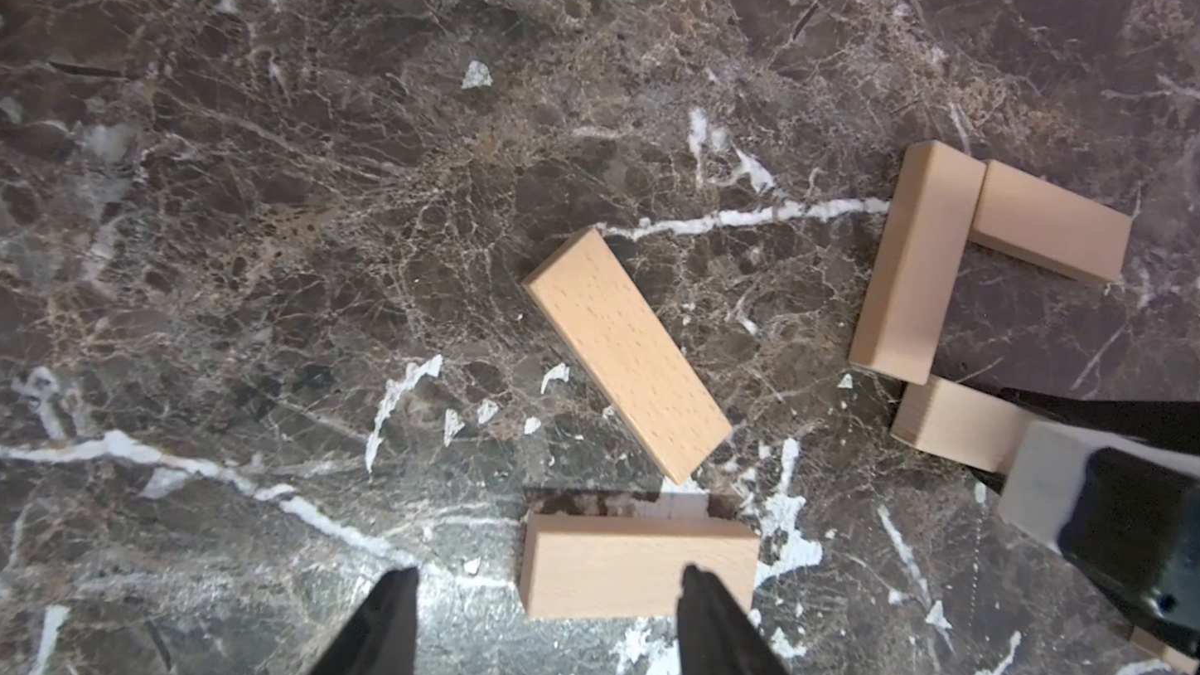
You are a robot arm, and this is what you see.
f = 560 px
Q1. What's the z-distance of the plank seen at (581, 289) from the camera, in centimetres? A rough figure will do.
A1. About 19 centimetres

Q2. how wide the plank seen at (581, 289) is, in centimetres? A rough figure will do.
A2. About 3 centimetres

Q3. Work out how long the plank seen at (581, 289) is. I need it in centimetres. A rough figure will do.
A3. About 9 centimetres

